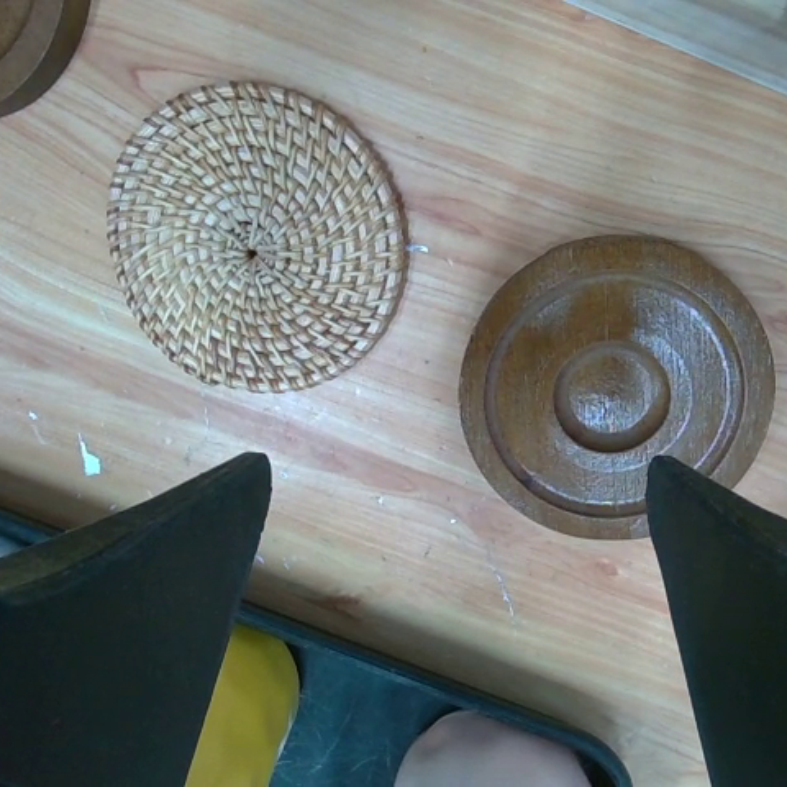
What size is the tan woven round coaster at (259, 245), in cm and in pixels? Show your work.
Actual size: about 10.6 cm
Edges: (257, 86), (257, 391)
Apparent size = 391 - 86 = 305 px
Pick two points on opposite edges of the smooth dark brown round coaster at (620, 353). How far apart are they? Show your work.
Actual size: about 10.9 cm
Edges: (477, 463), (749, 305)
Apparent size = sqrt((749 - 477)^2 + (463 - 305)^2) = 315 px
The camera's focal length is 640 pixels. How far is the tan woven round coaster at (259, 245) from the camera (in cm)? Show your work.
Depth = focal length * actual size / apparent size = 640 * 10.6 / 305 = 22.2 cm
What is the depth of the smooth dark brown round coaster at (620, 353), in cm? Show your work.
Depth = focal length * actual size / apparent size = 640 * 10.9 / 315 = 22.1 cm
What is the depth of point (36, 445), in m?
0.256
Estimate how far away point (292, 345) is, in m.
0.234
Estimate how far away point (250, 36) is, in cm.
21.0
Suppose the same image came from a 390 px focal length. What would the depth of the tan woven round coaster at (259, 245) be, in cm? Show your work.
Depth = focal length * actual size / apparent size = 390 * 10.6 / 305 = 13.6 cm
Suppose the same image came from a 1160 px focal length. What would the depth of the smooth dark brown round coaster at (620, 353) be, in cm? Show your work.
Depth = focal length * actual size / apparent size = 1160 * 10.9 / 315 = 40.1 cm
